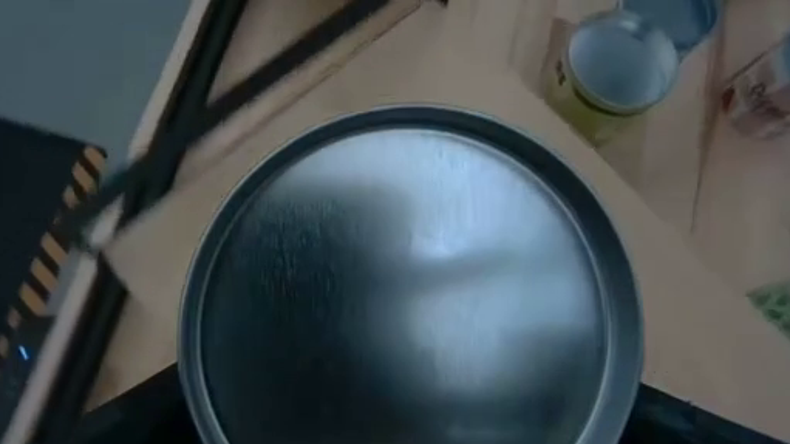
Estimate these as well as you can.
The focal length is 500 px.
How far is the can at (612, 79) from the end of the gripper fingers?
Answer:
Around 273 millimetres to the can at (612, 79).
